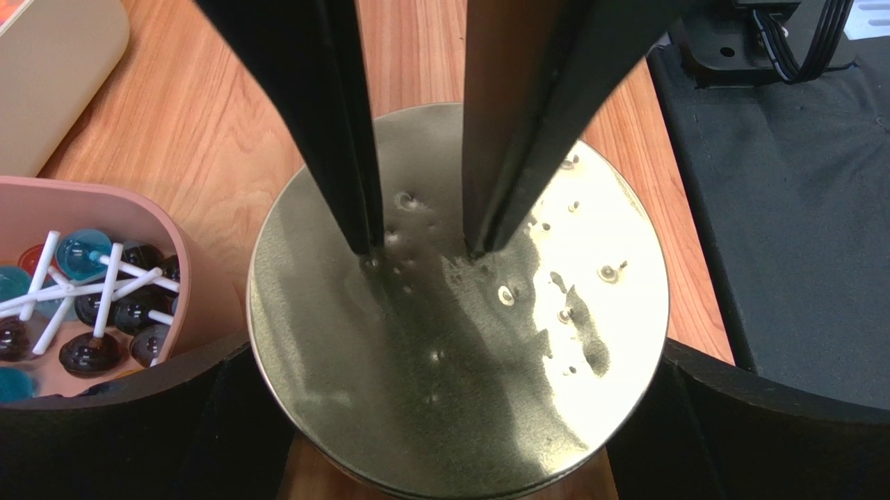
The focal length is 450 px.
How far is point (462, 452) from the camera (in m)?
0.07
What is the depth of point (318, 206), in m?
0.09
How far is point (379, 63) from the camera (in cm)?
20.8
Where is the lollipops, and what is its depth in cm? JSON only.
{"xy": [94, 312], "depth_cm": 13.6}
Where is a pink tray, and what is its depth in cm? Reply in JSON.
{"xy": [204, 302], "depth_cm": 11.9}
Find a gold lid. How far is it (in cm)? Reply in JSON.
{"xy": [543, 344], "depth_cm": 8.0}
